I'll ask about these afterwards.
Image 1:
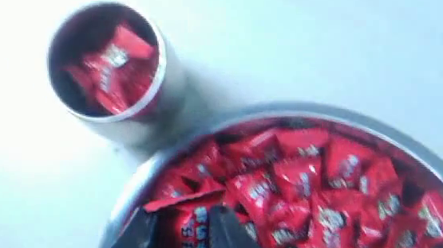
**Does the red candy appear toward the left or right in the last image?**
Right

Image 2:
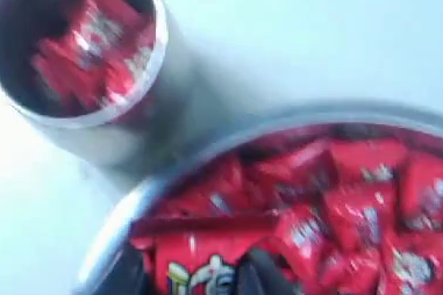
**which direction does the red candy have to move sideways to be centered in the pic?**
Left

